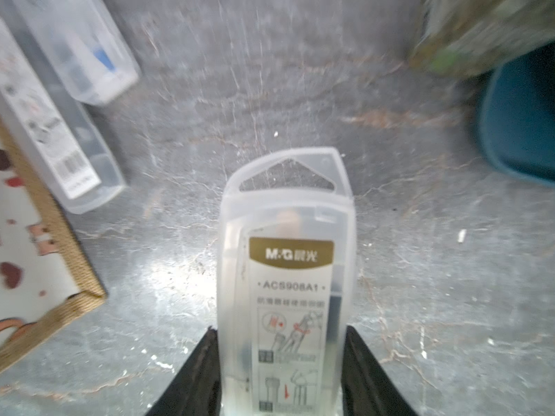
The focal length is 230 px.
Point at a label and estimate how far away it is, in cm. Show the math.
Pixel: (17, 81)
Endpoints: (14, 113), (47, 93)
Size in the image = sqrt((47 - 14)^2 + (113 - 93)^2) = 39 px
True size: about 2.5 cm
Distance = focal length * true size / size in the image = 230 * 2.5 / 39 = 14.7 cm
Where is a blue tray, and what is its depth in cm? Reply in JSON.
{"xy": [533, 145], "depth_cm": 14.5}
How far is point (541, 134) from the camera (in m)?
0.144
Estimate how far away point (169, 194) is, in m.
0.165
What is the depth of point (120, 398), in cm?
19.8
